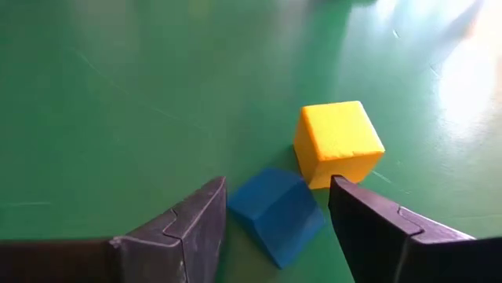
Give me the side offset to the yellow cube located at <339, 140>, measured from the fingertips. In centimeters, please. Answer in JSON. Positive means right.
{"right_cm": 2.3}
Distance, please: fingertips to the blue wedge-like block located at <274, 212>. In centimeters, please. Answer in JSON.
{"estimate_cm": 1.3}
